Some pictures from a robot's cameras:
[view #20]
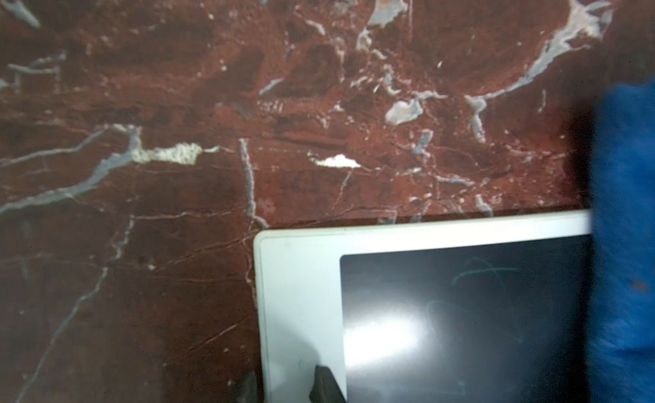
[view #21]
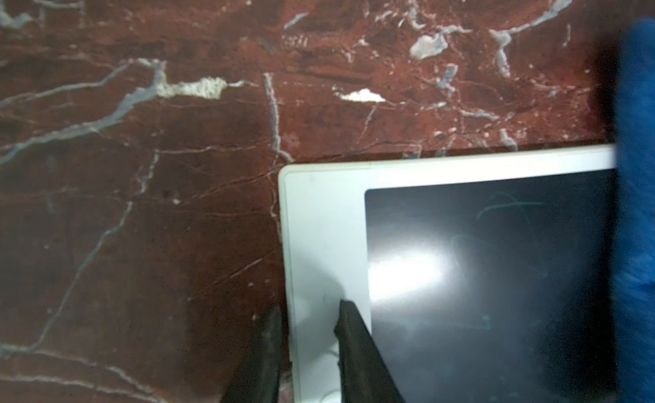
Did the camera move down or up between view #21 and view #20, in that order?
Up
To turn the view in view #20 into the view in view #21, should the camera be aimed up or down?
Down
